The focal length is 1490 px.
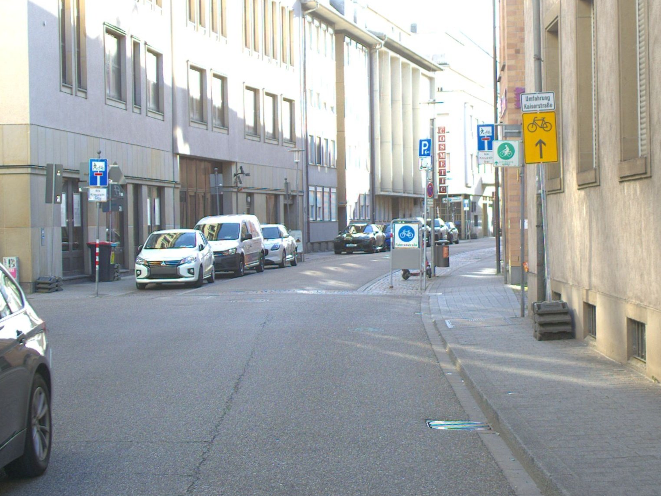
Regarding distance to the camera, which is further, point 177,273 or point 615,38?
point 177,273

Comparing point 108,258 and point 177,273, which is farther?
point 177,273

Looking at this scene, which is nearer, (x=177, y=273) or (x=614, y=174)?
(x=614, y=174)

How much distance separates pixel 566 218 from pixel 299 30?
47933mm

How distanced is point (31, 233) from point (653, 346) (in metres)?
23.5

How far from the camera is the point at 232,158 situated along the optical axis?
55.9m

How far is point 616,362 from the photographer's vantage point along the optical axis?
15.6 metres

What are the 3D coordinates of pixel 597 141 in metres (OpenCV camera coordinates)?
(3.11, -1.23, 17.41)

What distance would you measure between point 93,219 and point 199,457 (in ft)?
99.9

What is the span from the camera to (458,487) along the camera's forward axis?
8.93 meters

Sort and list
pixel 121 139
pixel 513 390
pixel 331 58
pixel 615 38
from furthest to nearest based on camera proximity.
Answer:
pixel 331 58, pixel 121 139, pixel 615 38, pixel 513 390

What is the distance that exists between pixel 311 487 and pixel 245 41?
164 ft

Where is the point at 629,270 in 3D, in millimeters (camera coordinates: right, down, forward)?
(3000, 226, 15019)

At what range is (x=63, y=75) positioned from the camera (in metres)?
36.7

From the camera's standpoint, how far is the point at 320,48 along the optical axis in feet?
232

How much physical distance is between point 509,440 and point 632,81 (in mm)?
4818

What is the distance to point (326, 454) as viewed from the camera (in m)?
10.2

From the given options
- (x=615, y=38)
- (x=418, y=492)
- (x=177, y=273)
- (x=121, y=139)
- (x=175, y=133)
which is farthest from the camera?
(x=175, y=133)

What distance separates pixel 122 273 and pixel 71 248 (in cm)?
278

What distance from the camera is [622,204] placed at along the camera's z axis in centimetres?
1521

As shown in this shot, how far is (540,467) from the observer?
929 cm

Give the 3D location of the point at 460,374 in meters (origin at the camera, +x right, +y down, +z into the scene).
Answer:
(1.37, 1.33, 15.80)

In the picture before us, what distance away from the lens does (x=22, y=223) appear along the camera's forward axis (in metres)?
35.3
